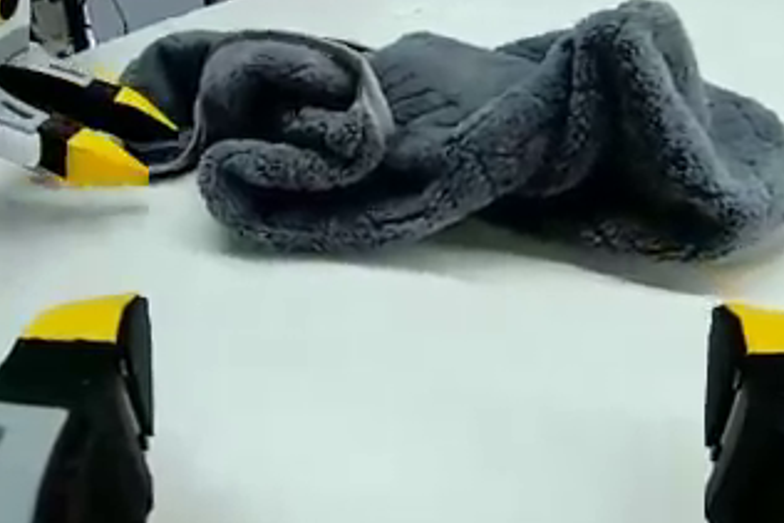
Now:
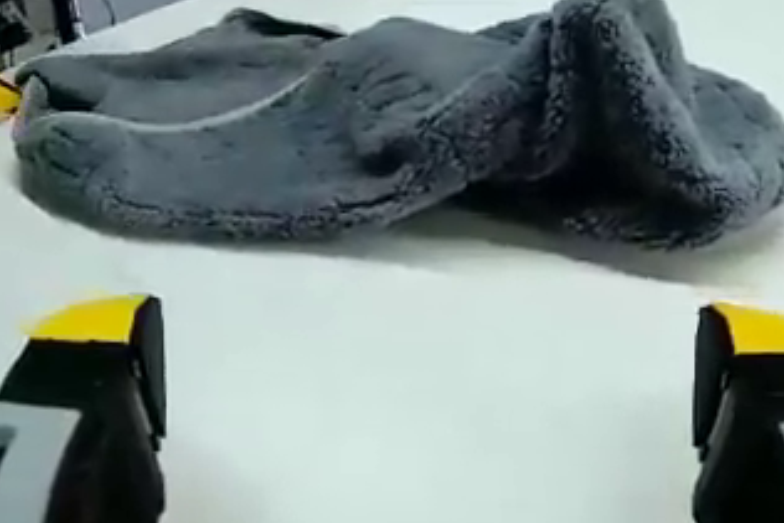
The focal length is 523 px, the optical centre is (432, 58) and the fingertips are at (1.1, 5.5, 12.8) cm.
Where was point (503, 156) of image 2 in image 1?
[527, 172]
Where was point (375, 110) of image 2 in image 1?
[401, 124]
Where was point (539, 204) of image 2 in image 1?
[560, 218]
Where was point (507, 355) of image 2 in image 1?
[529, 364]
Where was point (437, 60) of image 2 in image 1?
[461, 76]
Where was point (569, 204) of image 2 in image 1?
[588, 217]
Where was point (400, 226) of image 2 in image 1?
[430, 241]
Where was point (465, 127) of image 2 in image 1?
[491, 145]
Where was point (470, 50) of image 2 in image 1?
[492, 67]
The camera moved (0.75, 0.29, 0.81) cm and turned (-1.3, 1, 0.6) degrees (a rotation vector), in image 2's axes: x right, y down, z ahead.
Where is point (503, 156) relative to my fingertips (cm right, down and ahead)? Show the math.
Match in image 1: (527, 172)
Lens distortion: too large to triangulate
Estimated depth ≈ 18.8 cm
Right of the camera = (x - centre x) × depth / focal length = (503 - 432) × 18.8 / 523 = 2.6 cm
Down from the camera = (y - centre y) × depth / focal length = (156 - 58) × 18.8 / 523 = 3.5 cm
From the fingertips = (right, down, depth) - fingertips = (2.6, 3.5, 18.8) - (1.1, 5.5, 12.8) = (1.5, -2.0, 6.0) cm
Between the fingers? no
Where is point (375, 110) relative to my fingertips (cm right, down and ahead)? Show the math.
Match in image 1: (401, 124)
Lens distortion: small
Corrected for the turn = (401, 124) rotated by (1.3, -1, -0.6) degrees = (393, 112)
Parallax in x = 393 - 375 = 18 px
Pixels from centre = 393 - 432 = -39 px
Depth = (focal length × move right - pixels from centre × move ahead) / parallax = (523 × 0.75 - (-39) × 0.81) / 18 = (392.25 - (-31.59)) / 18 = 423.84 / 18 = 23.5 cm
Right of the camera = (x - centre x) × depth / focal length = (375 - 432) × 23.5 / 523 = -2.6 cm
Down from the camera = (y - centre y) × depth / focal length = (110 - 58) × 23.5 / 523 = 2.3 cm
From the fingertips = (right, down, depth) - fingertips = (-2.6, 2.3, 23.5) - (1.1, 5.5, 12.8) = (-3.7, -3.2, 10.7) cm
Between the fingers? no
